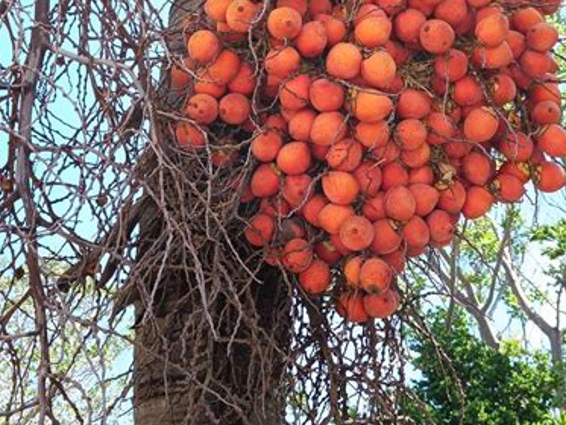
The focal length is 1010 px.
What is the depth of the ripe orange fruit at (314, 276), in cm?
164.3
